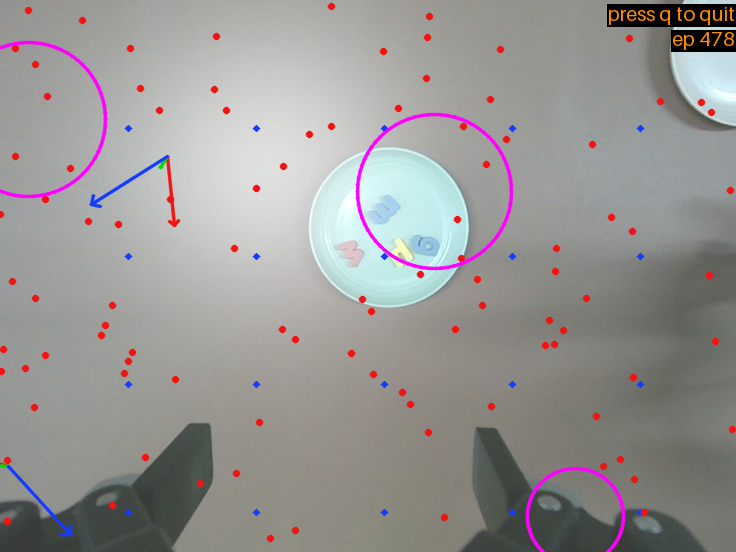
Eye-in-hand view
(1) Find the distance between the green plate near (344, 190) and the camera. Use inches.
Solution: 22.3 inches
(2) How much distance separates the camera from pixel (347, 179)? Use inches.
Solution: 22.2 inches
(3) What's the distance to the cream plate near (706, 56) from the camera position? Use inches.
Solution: 20.8 inches
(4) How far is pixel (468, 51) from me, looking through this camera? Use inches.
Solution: 21.5 inches
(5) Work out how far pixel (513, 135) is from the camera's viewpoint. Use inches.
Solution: 22.1 inches
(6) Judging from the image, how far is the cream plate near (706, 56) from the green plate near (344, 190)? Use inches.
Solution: 18.2 inches
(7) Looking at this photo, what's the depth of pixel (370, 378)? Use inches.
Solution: 24.3 inches
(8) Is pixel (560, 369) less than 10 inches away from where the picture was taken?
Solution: Nope
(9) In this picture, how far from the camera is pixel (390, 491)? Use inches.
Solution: 25.4 inches
